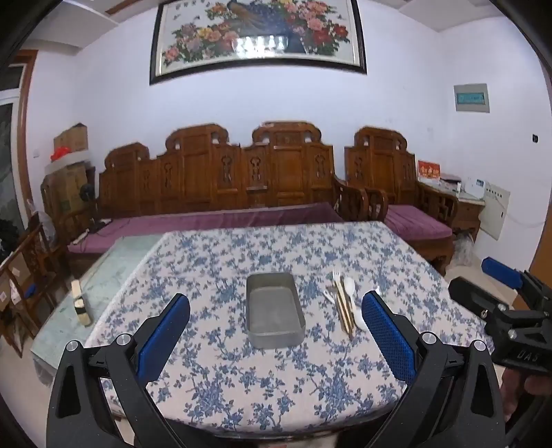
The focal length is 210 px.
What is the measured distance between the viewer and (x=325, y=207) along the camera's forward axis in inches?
59.52

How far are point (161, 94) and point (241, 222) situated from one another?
1.316m

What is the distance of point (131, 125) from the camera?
136.0cm

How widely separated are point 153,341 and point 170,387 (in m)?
0.373

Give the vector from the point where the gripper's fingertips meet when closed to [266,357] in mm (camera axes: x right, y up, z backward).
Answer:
(-19, -218, -253)

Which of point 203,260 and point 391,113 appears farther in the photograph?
point 391,113

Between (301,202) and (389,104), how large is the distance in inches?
47.73

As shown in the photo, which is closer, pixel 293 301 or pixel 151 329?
pixel 151 329

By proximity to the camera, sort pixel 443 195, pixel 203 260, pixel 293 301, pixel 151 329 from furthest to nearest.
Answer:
pixel 443 195
pixel 203 260
pixel 293 301
pixel 151 329

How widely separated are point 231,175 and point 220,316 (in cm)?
124.1

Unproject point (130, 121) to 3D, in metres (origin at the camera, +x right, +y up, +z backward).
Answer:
(-1.270, 0.994, -1.342)

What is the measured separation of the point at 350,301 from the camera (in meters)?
0.518

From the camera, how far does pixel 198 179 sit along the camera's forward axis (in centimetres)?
152.0

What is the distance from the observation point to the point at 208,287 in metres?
0.589

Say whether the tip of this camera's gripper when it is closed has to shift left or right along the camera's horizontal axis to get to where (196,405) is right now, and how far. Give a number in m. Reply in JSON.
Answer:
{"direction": "left", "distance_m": 0.143}

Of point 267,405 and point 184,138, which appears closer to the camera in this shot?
point 267,405

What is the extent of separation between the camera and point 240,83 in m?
1.319

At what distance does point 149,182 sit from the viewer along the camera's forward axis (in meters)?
1.503

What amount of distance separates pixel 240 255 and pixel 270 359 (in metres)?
0.431

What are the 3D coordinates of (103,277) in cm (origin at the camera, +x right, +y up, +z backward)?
(-66.1, -16.4, -60.5)

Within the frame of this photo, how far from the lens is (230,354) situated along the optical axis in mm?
390

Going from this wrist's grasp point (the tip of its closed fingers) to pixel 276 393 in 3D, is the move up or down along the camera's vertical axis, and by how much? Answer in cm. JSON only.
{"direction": "down", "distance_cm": 25.3}

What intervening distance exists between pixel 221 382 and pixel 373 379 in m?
0.293

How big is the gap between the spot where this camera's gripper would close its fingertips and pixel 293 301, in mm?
432

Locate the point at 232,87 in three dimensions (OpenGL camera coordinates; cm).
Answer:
(-33.2, 113.5, -132.9)

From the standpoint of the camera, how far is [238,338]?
42.8 centimetres

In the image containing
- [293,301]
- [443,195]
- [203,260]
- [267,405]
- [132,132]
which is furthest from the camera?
[132,132]
